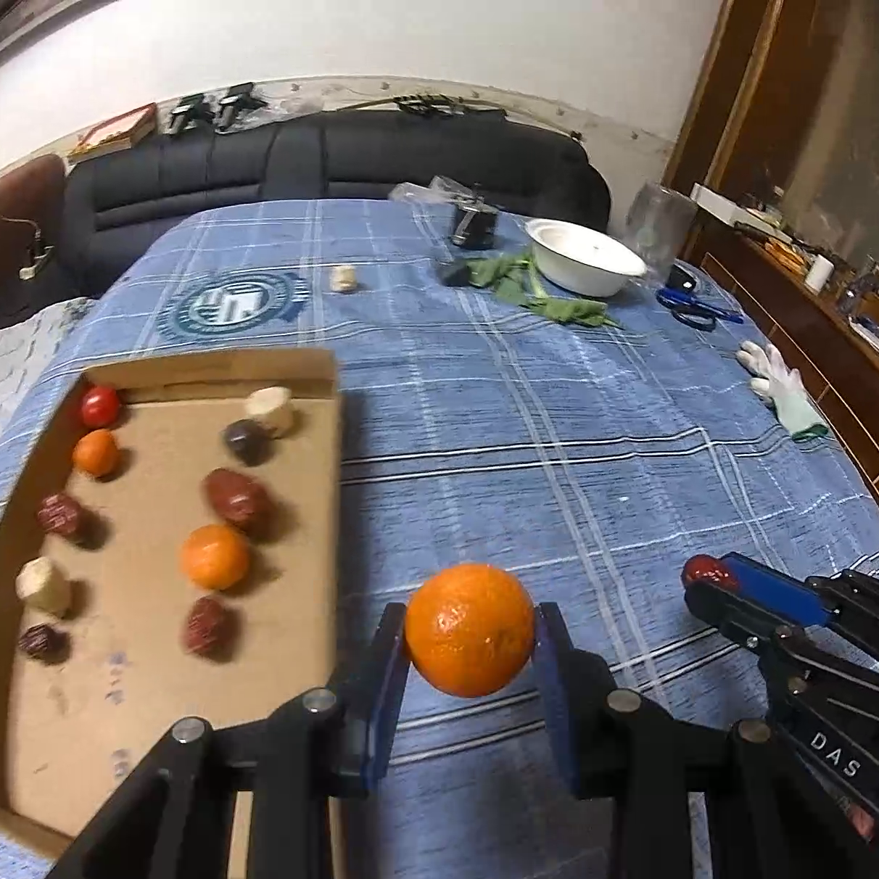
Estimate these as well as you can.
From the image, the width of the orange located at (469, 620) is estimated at 3.1 centimeters.
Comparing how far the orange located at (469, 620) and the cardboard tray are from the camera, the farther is the cardboard tray.
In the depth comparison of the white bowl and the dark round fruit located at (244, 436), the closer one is the dark round fruit.
